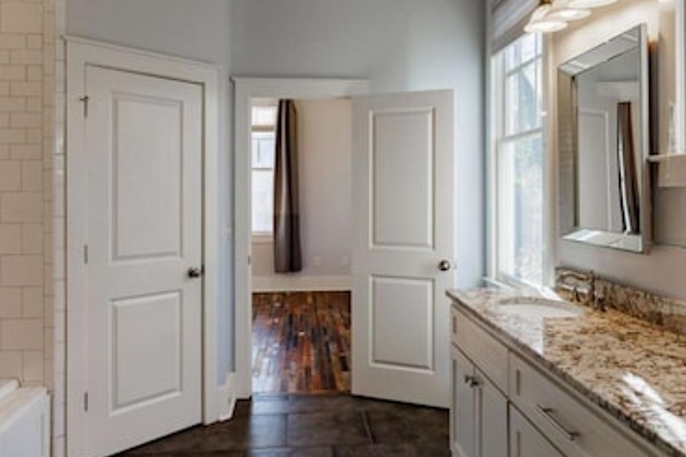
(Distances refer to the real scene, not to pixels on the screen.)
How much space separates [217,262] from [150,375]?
0.70 metres

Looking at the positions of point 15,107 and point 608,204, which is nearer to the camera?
point 608,204

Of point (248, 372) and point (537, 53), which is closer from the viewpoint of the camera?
point (537, 53)

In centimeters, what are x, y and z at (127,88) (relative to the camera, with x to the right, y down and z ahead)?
(-110, -72, 269)

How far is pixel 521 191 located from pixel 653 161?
132 cm

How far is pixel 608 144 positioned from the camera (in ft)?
6.64

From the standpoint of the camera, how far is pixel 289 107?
688 centimetres

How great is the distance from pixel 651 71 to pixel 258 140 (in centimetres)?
593

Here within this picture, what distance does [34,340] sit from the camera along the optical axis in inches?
99.0

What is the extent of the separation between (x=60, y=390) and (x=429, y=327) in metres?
2.03

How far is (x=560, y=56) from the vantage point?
2481mm

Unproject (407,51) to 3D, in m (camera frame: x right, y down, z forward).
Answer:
(0.42, -1.17, 3.46)

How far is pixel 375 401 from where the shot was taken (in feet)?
11.3

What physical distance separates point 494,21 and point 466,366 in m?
2.15

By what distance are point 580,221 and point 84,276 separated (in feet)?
7.56

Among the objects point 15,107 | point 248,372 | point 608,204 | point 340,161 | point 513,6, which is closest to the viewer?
point 608,204

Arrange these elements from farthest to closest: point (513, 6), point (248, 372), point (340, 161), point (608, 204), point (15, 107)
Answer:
1. point (340, 161)
2. point (248, 372)
3. point (513, 6)
4. point (15, 107)
5. point (608, 204)

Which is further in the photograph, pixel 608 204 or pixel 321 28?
pixel 321 28

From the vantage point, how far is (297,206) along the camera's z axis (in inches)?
277

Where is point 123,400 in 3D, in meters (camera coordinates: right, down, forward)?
(-1.12, 0.87, 2.76)

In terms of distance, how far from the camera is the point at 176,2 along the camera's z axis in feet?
9.44

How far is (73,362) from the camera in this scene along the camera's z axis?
2.57m

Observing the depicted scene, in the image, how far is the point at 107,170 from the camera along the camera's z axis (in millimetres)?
2651
